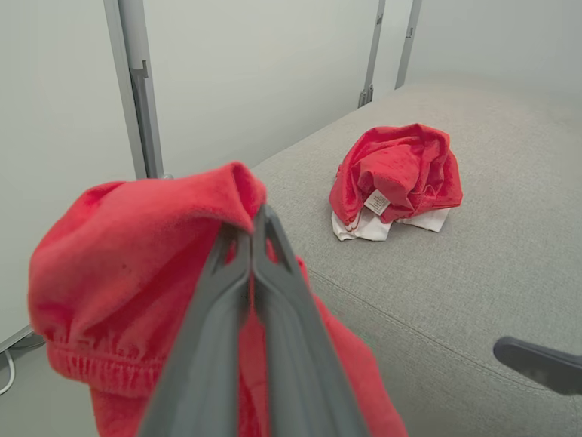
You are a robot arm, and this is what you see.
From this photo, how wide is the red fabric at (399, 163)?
about 6.2 in
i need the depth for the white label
about 18.4 in
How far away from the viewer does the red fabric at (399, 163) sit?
about 17.1 in
